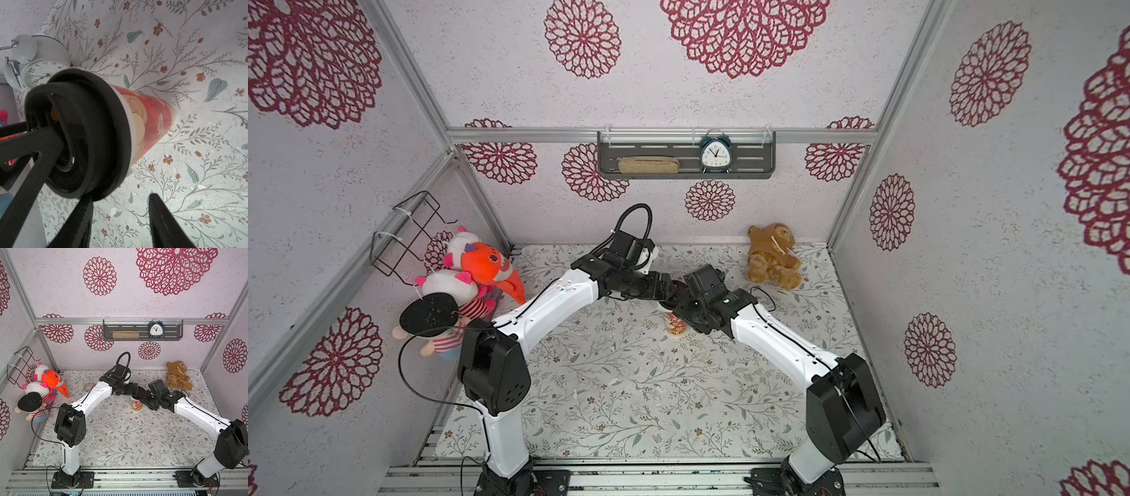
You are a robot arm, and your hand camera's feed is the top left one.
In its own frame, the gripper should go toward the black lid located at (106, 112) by 9 mm to the left and 56 mm up.
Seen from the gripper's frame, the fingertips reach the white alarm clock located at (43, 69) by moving 165 mm to the left, 50 mm up and 244 mm forward.
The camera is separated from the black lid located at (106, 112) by 83 mm.
